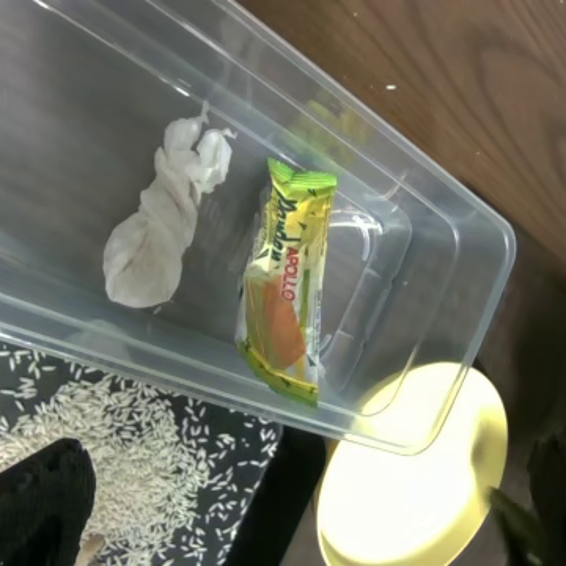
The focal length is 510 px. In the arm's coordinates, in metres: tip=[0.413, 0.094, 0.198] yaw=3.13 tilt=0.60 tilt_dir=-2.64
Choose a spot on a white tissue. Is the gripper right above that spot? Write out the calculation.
White tissue: pixel (151, 238)
Going straight down, the gripper lands at: (117, 298)
Gap right in the image ≈ 0.018 m
Gap up in the image ≈ 0.028 m
Image right, in the arm's axes = (cos(yaw), sin(yaw)) = (cos(3.13), sin(3.13)) = (-1.000, 0.012)
Image up, in the arm's axes = (-sin(yaw), cos(yaw)) = (-0.012, -1.000)
Move = gap right × image right + gap up × image up = 0.018 × (-1.000, 0.012) + 0.028 × (-0.012, -1.000) = (-0.018, -0.028) m
Goal = tip + move = (0.413, 0.094) + (-0.018, -0.028) = (0.395, 0.066) m
Length of the move = √((-0.018)² + (-0.028)²) = 0.033 m
Lined up (within 0.02 m)? 0.033 ≥ 0.02, so no
